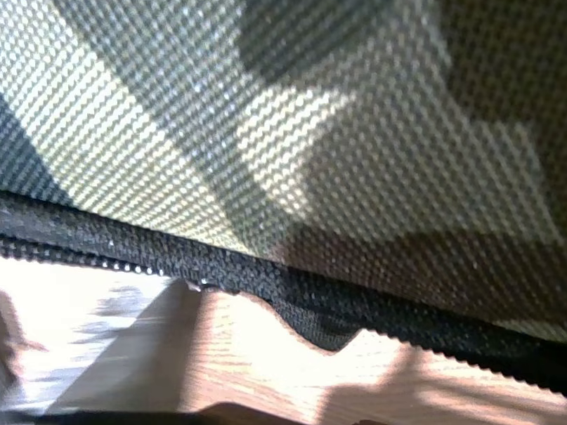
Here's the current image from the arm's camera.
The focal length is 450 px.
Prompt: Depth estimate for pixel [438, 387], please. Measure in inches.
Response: 11 in

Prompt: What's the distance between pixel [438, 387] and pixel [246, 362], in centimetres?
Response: 13 cm

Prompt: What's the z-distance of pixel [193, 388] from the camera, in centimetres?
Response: 36 cm

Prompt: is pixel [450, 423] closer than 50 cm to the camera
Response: yes

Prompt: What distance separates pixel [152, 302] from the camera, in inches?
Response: 13 in

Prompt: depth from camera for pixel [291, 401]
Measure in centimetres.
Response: 33 cm

